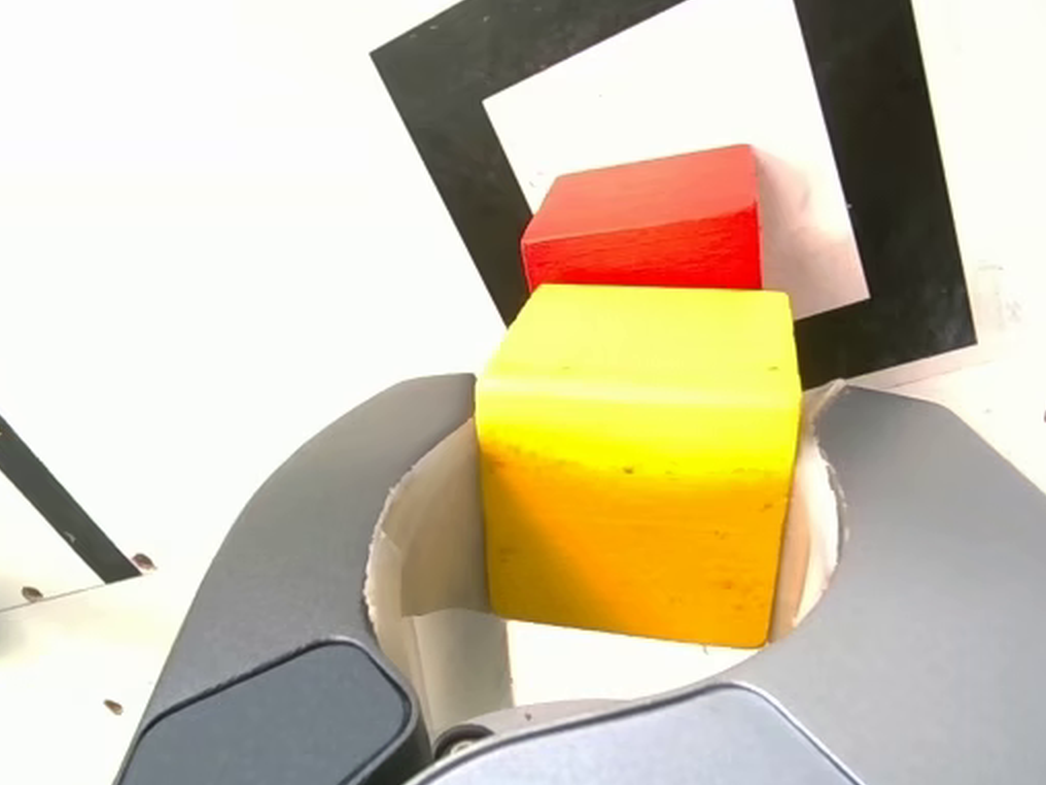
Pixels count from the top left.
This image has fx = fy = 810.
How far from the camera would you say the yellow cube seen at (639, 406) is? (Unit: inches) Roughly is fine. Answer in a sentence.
It's roughly 4 in from the lens.

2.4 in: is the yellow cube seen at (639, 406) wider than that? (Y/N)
N

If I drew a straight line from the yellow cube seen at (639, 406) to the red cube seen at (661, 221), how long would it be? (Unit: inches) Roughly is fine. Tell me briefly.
Roughly 2 in in a straight line.

